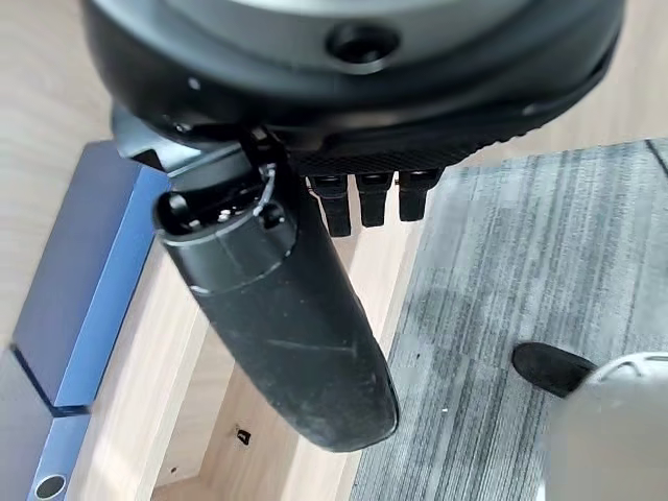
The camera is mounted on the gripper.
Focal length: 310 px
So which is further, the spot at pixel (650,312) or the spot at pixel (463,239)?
The spot at pixel (463,239).
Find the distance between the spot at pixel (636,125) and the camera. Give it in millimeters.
442 millimetres.
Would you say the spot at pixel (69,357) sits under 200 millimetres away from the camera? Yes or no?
No.
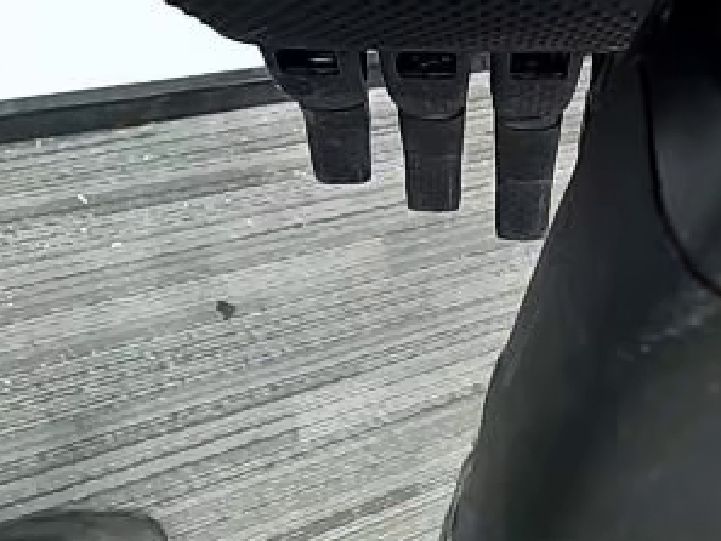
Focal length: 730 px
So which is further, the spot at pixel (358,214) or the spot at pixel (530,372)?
The spot at pixel (358,214).
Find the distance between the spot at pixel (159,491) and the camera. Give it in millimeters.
587 millimetres.
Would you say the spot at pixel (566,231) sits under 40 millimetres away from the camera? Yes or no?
No.
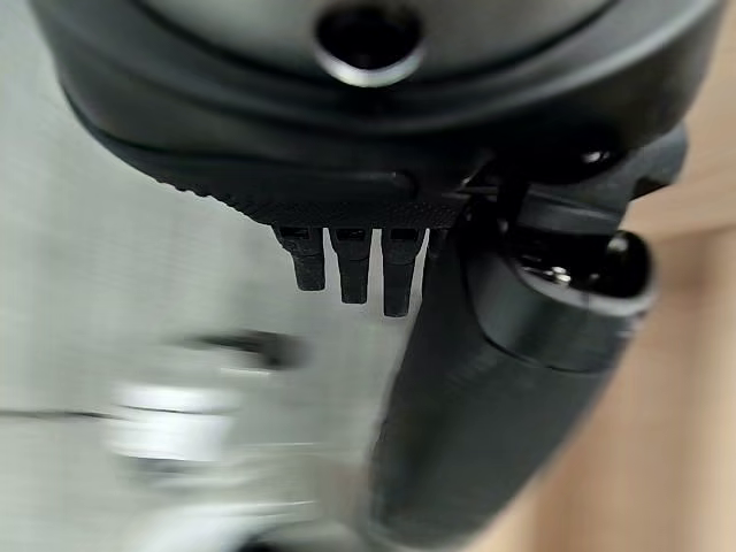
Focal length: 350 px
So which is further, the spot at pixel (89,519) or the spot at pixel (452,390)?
The spot at pixel (89,519).
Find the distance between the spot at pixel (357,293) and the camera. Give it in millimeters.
179 millimetres.
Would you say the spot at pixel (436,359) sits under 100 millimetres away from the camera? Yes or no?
Yes.
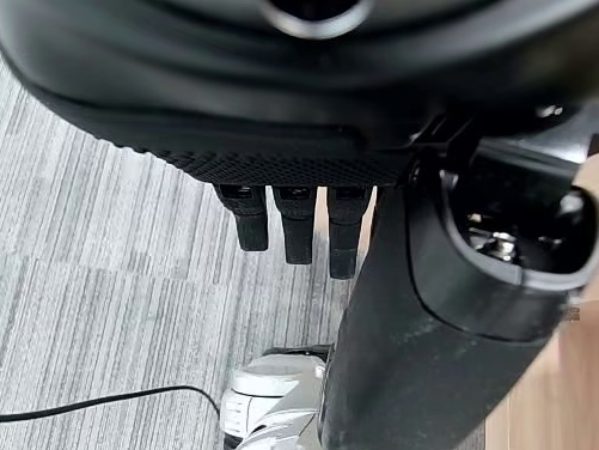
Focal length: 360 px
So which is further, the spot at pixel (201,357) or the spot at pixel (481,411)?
The spot at pixel (201,357).
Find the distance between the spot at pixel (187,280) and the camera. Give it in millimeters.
670 millimetres.
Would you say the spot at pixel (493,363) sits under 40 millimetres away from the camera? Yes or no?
No.
